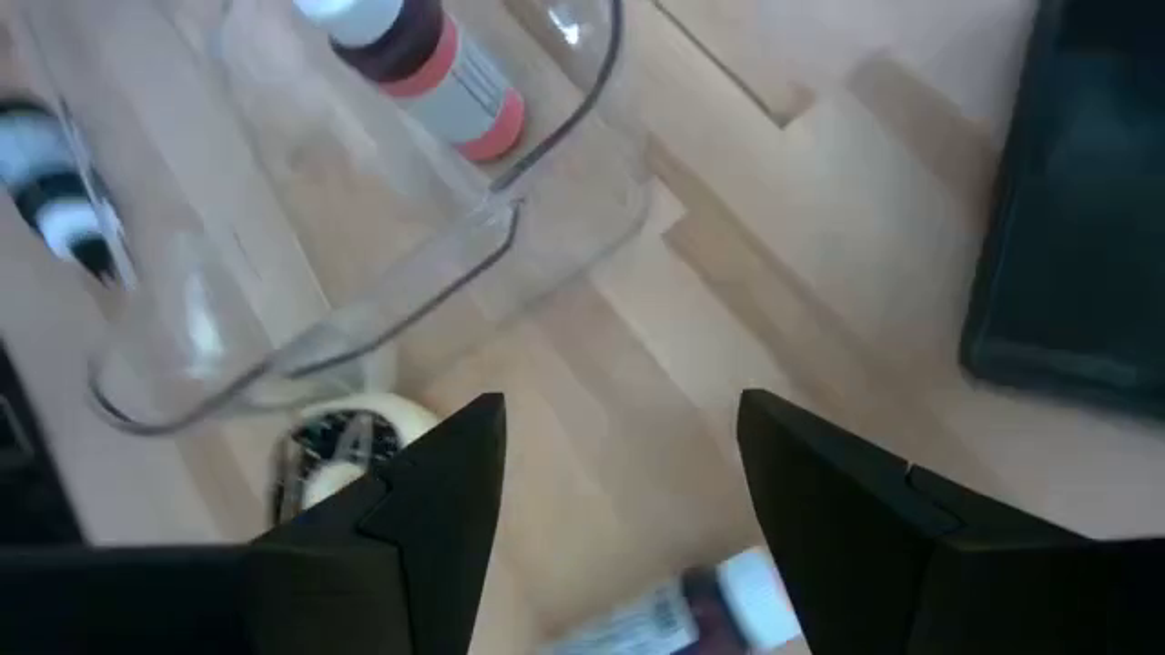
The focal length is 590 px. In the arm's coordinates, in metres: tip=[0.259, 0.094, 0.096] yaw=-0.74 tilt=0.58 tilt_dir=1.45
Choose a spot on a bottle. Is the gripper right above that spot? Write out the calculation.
Bottle: at (718, 612)
Spot straight below the gripper: (716, 404)
Offset right in the image ≈ 0.004 m
Offset up in the image ≈ -0.060 m
Image right, in the arm's axes = (cos(yaw), sin(yaw)) = (cos(-0.74), sin(-0.74)) = (0.738, -0.674)
Image up, in the arm's axes = (-sin(yaw), cos(yaw)) = (0.674, 0.738)
Move = offset right × image right + offset up × image up = 0.004 × (0.738, -0.674) + (-0.060) × (0.674, 0.738) = (-0.037, -0.047) m
Goal = tip + move = (0.259, 0.094) + (-0.037, -0.047) = (0.222, 0.047) m
Length of the move = √((-0.037)² + (-0.047)²) = 0.060 m
Lined up (within 0.02 m)? 0.060 ≥ 0.02, so no
